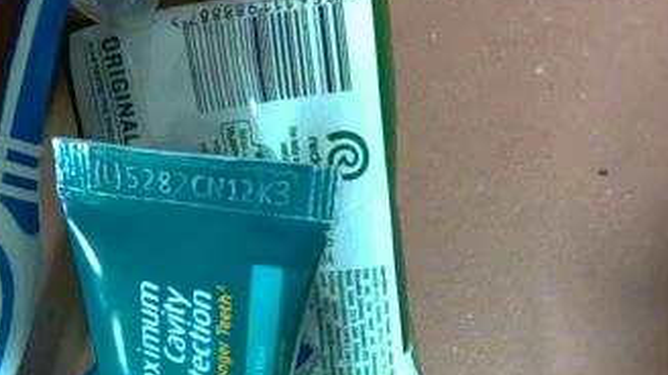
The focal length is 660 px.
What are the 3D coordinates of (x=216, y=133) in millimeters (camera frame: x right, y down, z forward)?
(-19, -9, 107)

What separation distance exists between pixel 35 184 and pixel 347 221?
0.05 m

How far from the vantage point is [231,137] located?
0.352 ft

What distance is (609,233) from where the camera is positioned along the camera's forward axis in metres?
0.14

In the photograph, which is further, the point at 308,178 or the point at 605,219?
the point at 605,219

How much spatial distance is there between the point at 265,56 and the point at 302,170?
25 mm

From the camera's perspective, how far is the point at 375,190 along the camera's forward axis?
0.351ft

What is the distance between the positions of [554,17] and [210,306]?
0.279ft

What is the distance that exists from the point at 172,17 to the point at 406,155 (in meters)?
0.05

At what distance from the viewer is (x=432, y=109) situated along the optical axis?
0.439ft

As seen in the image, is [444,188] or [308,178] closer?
[308,178]

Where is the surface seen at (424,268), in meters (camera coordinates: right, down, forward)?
(0.018, 0.017, 0.137)

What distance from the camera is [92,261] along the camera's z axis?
0.09 meters

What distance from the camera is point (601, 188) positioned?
13.4 centimetres

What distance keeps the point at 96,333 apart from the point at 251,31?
0.171 ft

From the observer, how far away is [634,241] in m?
0.14

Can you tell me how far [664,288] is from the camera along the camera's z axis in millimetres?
135

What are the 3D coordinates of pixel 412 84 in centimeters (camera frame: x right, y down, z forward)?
(1.5, -2.0, 13.3)

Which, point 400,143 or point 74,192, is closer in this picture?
point 74,192

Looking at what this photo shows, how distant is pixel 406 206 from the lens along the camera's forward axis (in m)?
0.14

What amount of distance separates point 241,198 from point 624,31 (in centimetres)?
8.3
